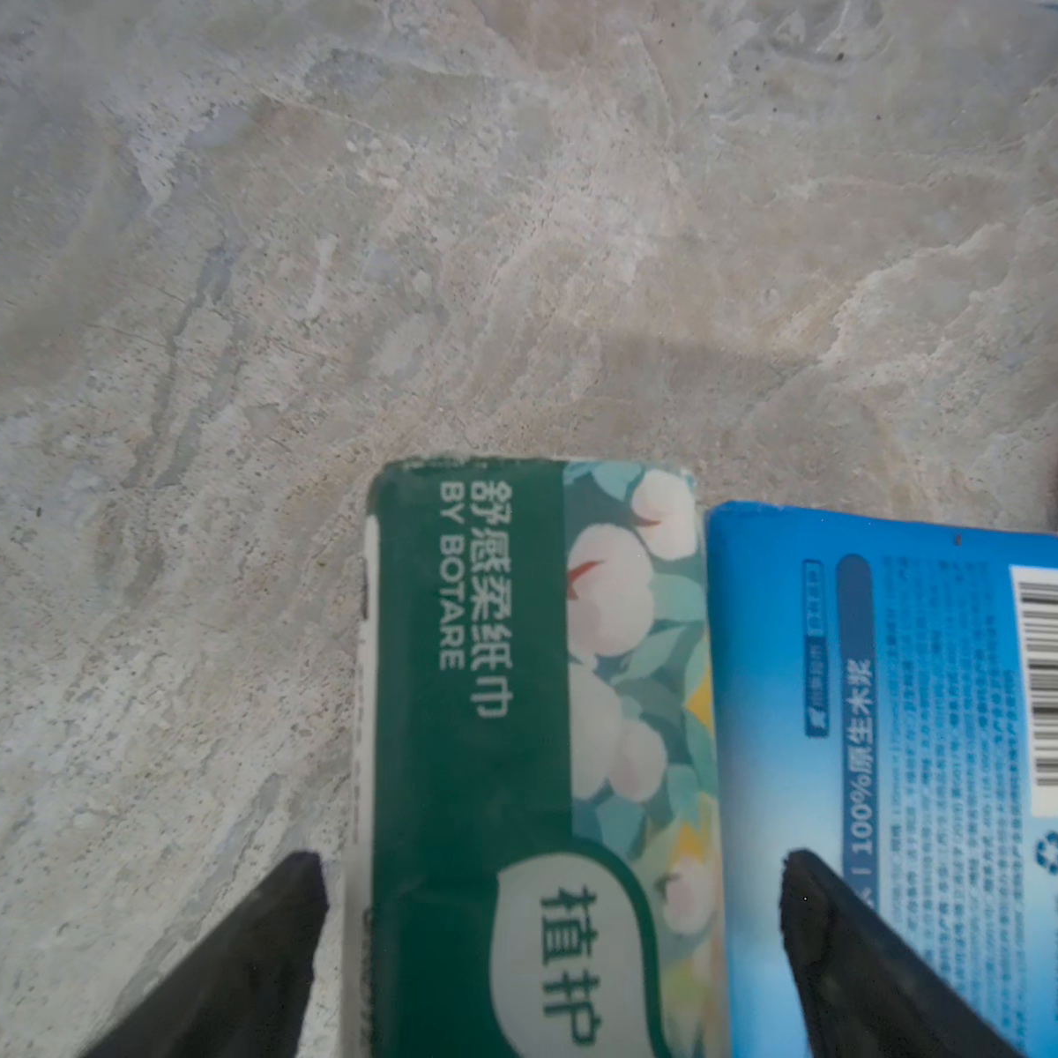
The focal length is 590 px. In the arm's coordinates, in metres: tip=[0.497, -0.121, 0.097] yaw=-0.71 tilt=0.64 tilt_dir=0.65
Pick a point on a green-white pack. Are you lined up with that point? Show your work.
Green-white pack: pixel (500, 733)
Where the gripper would land if lowered straight down: (555, 873)
Gap right in the picture ≈ -0.010 m
Gap up in the picture ≈ 0.023 m
Picture right, in the arm's axes = (cos(yaw), sin(yaw)) = (cos(-0.71), sin(-0.71)) = (0.758, -0.652)
Picture up, in the arm's axes = (-sin(yaw), cos(yaw)) = (0.652, 0.758)
Move = gap right × picture right + gap up × picture up = -0.010 × (0.758, -0.652) + 0.023 × (0.652, 0.758) = (0.007, 0.024) m
Goal = tip + move = (0.497, -0.121) + (0.007, 0.024) = (0.504, -0.097) m
Distance to move = √(0.007² + 0.024²) = 0.025 m
Lined up (within 0.02 m)? 0.025 ≥ 0.02, so no
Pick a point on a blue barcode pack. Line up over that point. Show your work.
Blue barcode pack: pixel (901, 733)
Where the gripper would land if lowered straight down: (555, 873)
Gap right in the picture ≈ 0.068 m
Gap up in the picture ≈ 0.018 m
Picture right, in the arm's axes = (cos(yaw), sin(yaw)) = (cos(-0.71), sin(-0.71)) = (0.758, -0.652)
Picture up, in the arm's axes = (-sin(yaw), cos(yaw)) = (0.652, 0.758)
Move = gap right × picture right + gap up × picture up = 0.068 × (0.758, -0.652) + 0.018 × (0.652, 0.758) = (0.063, -0.031) m
Goal = tip + move = (0.497, -0.121) + (0.063, -0.031) = (0.560, -0.152) m
Distance to move = √(0.063² + (-0.031)²) = 0.070 m
Lined up before moving (within 0.02 m)? 0.070 ≥ 0.02, so no
